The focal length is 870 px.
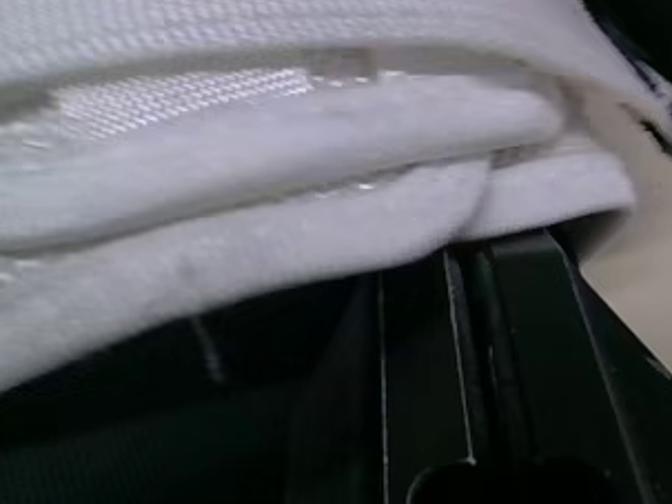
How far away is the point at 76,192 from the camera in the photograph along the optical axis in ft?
0.223

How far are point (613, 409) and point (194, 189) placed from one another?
0.035 m

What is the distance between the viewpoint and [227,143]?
0.225 feet

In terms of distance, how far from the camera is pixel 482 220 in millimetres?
76

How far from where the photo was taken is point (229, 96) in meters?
0.070

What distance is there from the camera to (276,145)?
0.069 meters

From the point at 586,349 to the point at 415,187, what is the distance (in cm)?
1.9

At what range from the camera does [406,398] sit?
64 mm

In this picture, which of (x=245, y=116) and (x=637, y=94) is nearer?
(x=245, y=116)

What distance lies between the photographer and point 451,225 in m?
0.073

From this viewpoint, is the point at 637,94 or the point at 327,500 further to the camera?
the point at 637,94

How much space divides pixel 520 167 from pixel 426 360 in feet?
0.073

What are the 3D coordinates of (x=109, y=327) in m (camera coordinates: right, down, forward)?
(-0.017, 0.006, 0.068)

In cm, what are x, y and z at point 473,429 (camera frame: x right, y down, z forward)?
(1.0, 1.2, 6.2)

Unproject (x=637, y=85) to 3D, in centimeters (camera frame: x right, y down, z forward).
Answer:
(3.5, -1.9, 9.8)

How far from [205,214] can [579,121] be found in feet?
0.128

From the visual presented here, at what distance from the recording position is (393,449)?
62mm

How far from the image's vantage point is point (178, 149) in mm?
68
